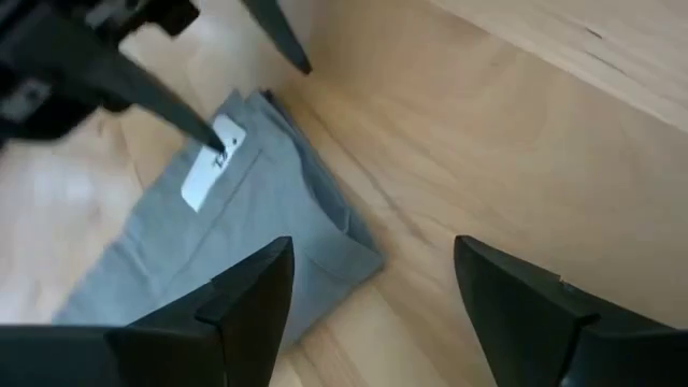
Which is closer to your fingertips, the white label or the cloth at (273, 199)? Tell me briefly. The nearer one: the cloth.
